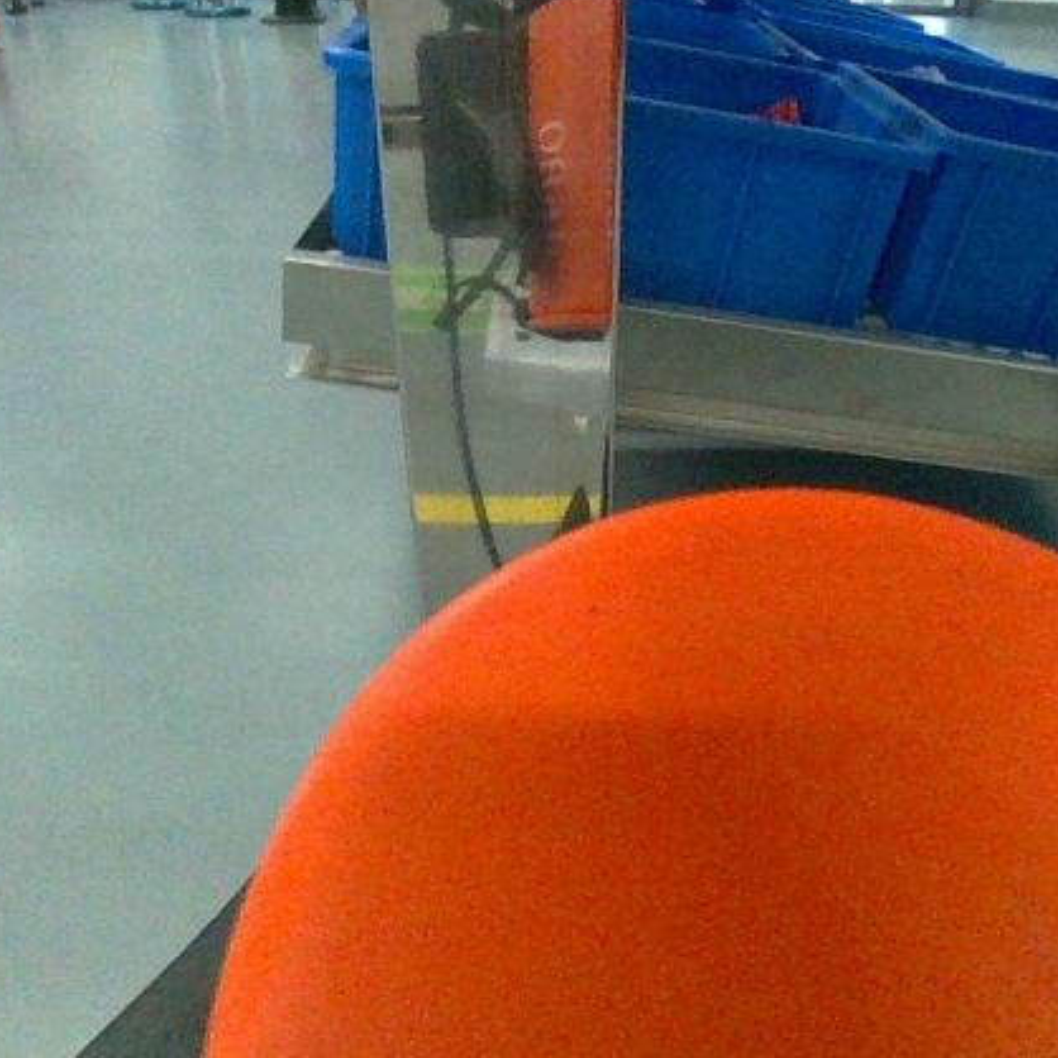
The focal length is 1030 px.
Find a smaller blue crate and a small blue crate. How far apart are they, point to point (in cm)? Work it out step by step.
Smaller blue crate: pixel (355, 203), depth: about 82.9 cm
Small blue crate: pixel (755, 216), depth: about 82.6 cm
Difference across the image: about 32.4 cm
Depth difference = 82.9 - 82.6 = 0.3 cm
Straight-line distance = sqrt(difference across the image^2 + depth difference^2) = sqrt(32.4^2 + 0.3^2) = 32.4 cm
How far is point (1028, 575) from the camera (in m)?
0.082
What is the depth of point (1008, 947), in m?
0.063
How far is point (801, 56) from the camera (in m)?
1.203
